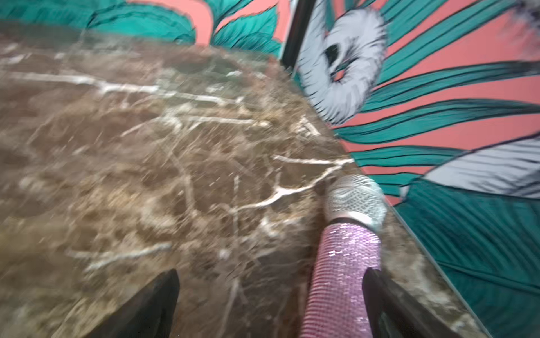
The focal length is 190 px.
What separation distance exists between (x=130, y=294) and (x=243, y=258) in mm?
72

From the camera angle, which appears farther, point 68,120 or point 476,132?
point 476,132

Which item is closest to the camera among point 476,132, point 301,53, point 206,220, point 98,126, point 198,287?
point 198,287

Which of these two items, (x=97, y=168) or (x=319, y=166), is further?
(x=319, y=166)

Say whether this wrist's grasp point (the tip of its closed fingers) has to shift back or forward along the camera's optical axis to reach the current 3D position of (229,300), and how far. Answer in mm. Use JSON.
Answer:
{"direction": "forward", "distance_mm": 31}

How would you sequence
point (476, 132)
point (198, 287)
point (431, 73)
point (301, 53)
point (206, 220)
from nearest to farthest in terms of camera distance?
point (198, 287)
point (206, 220)
point (476, 132)
point (431, 73)
point (301, 53)

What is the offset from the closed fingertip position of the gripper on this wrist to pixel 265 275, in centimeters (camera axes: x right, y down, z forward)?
(-0.2, 2.1, 4.7)

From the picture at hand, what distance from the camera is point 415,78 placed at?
26.0 cm

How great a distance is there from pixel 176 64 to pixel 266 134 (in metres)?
0.175

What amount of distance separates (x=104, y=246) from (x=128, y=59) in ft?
0.798

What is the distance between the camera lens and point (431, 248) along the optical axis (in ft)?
0.821

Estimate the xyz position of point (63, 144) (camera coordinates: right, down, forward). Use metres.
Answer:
(-0.173, -0.023, 0.159)

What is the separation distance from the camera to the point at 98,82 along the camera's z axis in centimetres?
21.4

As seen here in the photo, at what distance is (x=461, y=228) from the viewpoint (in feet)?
0.743

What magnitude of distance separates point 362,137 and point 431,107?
104 mm

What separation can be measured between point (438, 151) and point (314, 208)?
0.190 metres

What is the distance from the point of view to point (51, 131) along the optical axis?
16.3 centimetres

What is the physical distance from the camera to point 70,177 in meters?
0.145

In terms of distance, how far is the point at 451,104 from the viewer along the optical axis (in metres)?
0.229

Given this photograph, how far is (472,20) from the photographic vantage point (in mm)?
207

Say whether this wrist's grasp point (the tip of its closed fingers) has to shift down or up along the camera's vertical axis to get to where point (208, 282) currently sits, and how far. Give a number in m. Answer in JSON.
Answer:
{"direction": "down", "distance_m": 0.018}

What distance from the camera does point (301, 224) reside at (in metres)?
0.177

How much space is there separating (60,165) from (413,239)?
33.3 cm

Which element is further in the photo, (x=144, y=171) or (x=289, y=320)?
(x=144, y=171)

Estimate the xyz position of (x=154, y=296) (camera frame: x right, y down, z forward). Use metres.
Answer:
(-0.045, 0.046, 0.076)

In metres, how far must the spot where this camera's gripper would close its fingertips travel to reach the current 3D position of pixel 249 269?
0.051

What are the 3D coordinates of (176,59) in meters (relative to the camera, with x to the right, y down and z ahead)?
(-0.140, -0.163, 0.289)
